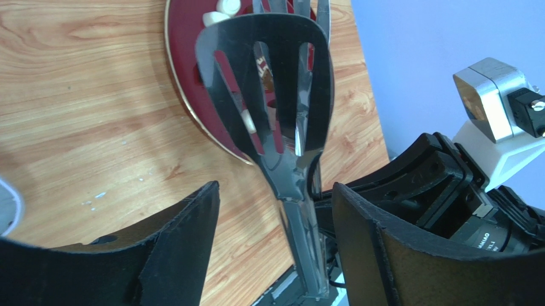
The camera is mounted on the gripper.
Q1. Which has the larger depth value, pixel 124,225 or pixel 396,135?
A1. Pixel 396,135 is more distant.

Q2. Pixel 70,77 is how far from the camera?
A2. Approximately 9.7 inches.

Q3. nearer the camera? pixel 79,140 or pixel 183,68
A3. The nearer one is pixel 79,140.

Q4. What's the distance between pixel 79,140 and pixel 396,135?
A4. About 26.6 inches, straight-line.

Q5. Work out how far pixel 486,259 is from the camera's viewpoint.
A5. Close to 1.7 inches.

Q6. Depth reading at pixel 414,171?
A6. The depth is 7.5 inches.

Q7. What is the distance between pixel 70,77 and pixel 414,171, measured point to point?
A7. About 11.7 inches apart.

